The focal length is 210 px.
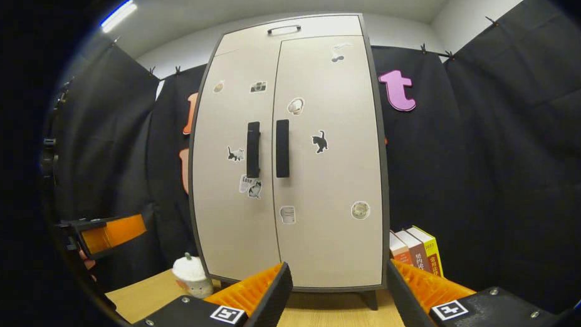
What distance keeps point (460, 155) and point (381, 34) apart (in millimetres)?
1528

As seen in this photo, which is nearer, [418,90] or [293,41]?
[293,41]

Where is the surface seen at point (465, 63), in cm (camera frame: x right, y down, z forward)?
(89.9, -65.5, 63.9)

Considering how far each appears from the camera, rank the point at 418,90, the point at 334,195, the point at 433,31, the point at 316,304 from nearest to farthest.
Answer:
the point at 334,195 → the point at 316,304 → the point at 418,90 → the point at 433,31

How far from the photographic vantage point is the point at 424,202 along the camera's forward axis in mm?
744

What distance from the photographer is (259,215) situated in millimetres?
466

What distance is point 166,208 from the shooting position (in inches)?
37.33

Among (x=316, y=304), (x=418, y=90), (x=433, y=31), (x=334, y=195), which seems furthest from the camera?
(x=433, y=31)

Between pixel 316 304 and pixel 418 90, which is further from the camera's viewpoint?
pixel 418 90

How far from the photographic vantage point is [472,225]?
61.0 cm

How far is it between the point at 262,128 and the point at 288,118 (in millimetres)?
69

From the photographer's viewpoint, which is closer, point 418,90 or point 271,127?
point 271,127

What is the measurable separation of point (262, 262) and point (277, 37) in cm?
75.4

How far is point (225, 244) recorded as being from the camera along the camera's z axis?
0.49 meters

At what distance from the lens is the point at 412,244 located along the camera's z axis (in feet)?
1.30

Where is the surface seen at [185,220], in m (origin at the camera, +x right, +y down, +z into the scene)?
(-0.619, 0.353, 0.997)

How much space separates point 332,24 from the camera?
500mm

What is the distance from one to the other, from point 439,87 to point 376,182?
86.8cm

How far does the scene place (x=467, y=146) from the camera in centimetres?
69.3

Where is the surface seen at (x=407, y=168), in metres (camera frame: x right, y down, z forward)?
(0.525, 0.025, 0.797)

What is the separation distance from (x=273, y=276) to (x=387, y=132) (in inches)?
35.31

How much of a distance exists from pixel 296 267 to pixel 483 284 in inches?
35.98

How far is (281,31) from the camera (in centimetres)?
53.5
